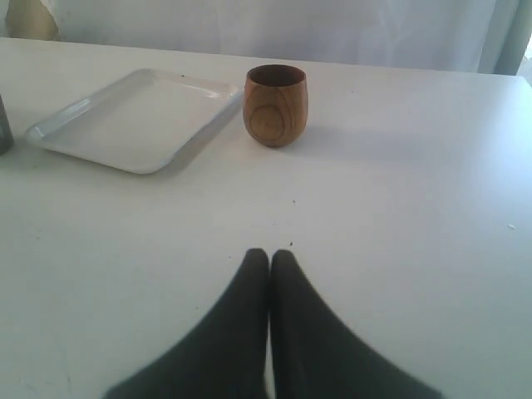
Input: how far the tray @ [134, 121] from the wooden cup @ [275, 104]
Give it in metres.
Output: 0.200 metres
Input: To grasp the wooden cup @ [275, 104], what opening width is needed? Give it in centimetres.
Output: 7.2 centimetres
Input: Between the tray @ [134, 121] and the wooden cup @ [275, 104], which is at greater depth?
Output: the tray
